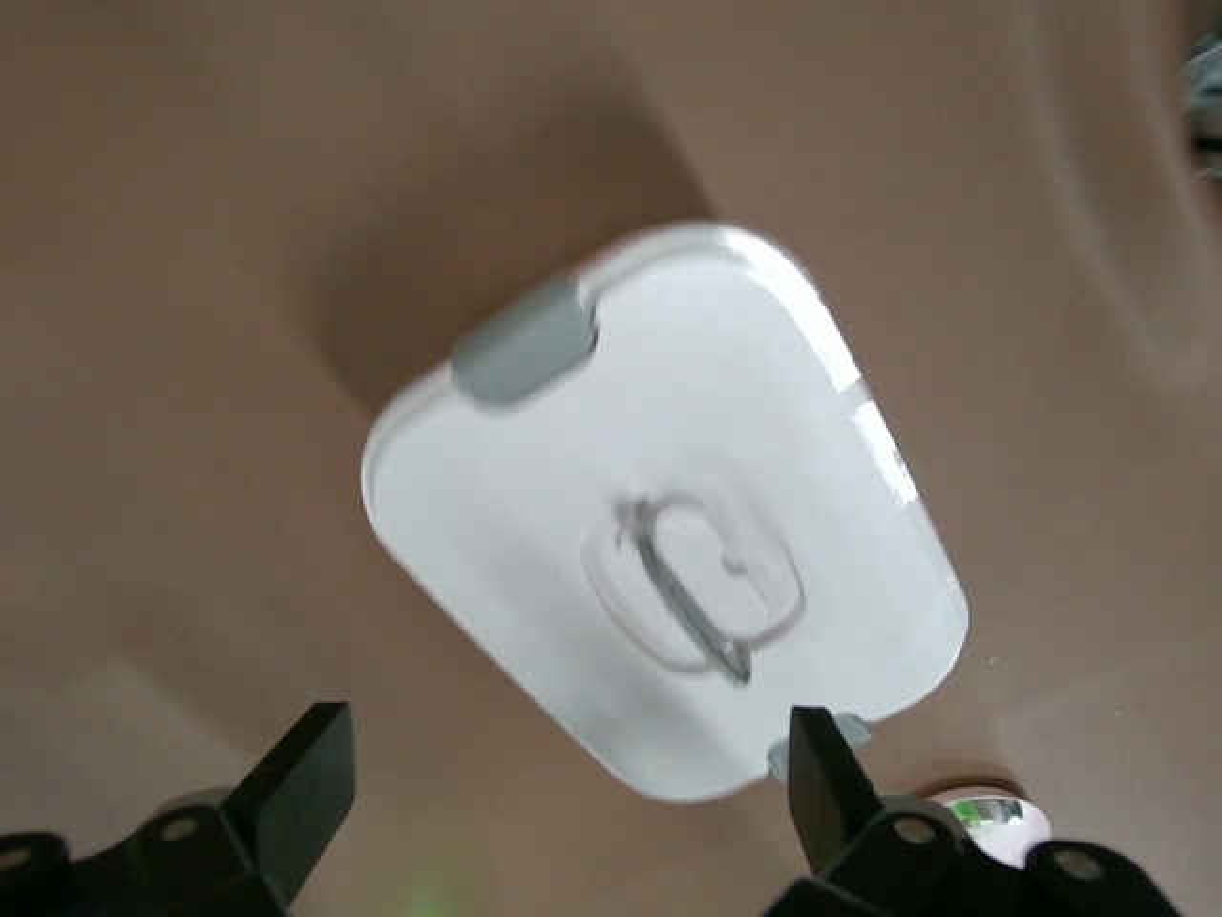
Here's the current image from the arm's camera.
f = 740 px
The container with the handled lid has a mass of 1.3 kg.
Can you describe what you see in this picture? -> A white rounded rectangular container lid with grey clips and a small grey handle is seen from above on a brown surface, with two black gripper fingers at the bottom and a small shiny round object near the right one.
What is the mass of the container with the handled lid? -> 1.3 kg
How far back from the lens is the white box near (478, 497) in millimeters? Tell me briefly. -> That's 354 millimeters.
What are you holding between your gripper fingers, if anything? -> Nothing, the gripper is open.
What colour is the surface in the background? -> The surface is brown.
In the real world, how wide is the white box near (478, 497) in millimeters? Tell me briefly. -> I'd estimate 239 millimeters.
